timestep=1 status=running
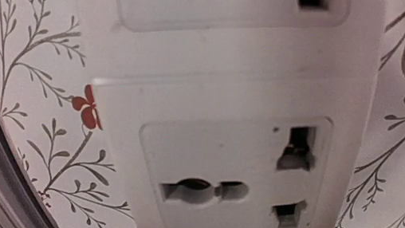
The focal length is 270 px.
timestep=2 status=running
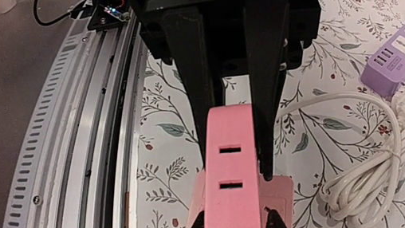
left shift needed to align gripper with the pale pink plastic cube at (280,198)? no
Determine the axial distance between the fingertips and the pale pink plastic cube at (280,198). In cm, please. 3.9 cm
